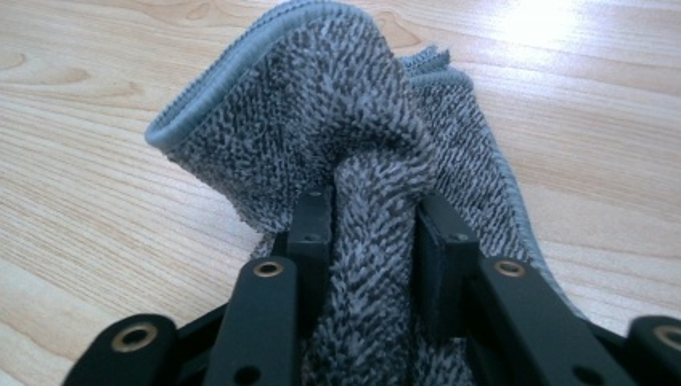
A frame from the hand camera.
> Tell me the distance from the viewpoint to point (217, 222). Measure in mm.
137
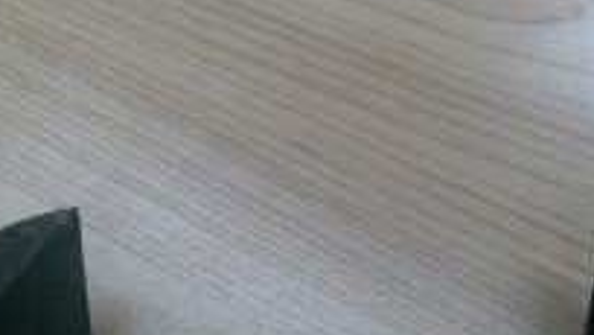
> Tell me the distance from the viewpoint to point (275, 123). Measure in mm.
122
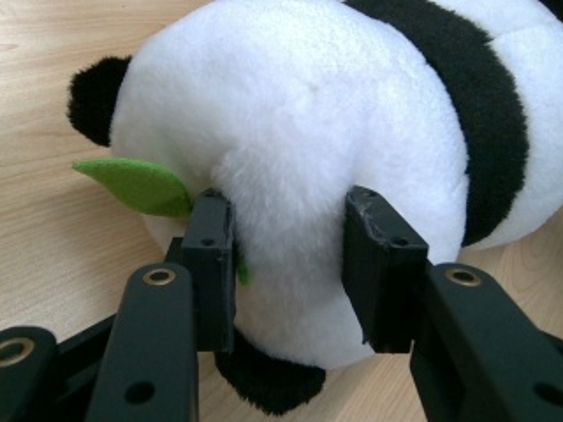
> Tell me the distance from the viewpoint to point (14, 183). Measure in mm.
153
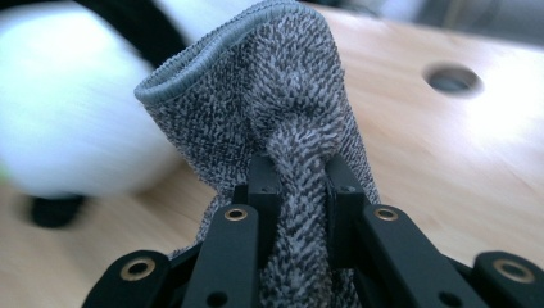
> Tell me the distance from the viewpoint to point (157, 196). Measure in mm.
245
